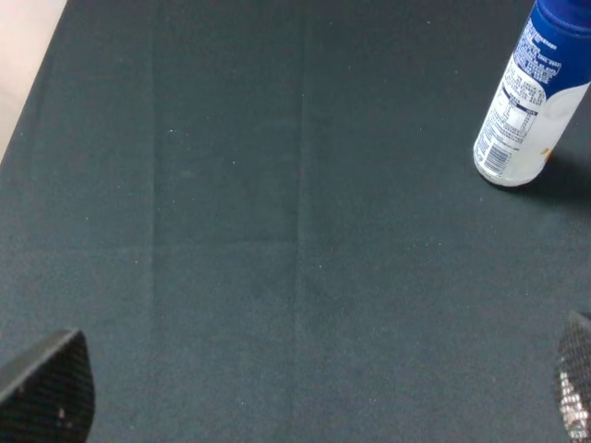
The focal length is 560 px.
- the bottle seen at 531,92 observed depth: 33.9 centimeters
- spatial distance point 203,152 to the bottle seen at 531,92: 23.8 centimeters
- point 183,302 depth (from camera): 37.8 centimeters
